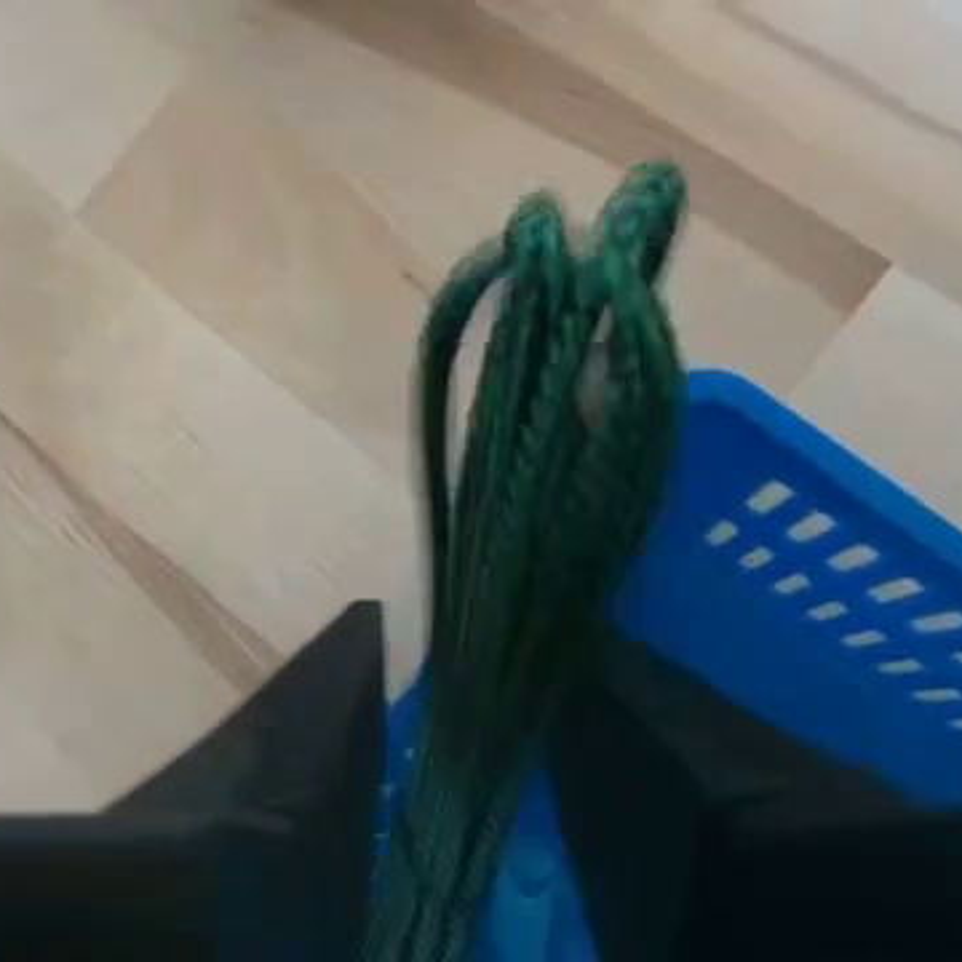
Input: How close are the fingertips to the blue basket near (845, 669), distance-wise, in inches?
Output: 3.3 in in a straight line.
